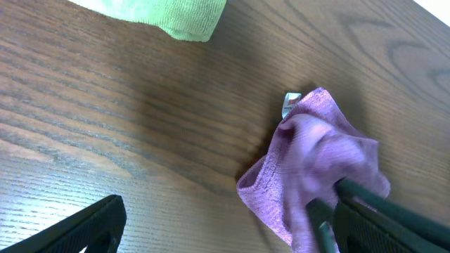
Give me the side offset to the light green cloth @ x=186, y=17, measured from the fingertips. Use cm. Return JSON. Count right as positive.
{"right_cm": -3.3}

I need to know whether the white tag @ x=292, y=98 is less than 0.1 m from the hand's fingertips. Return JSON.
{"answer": false}

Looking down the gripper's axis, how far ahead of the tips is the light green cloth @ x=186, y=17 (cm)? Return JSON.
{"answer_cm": 13.7}

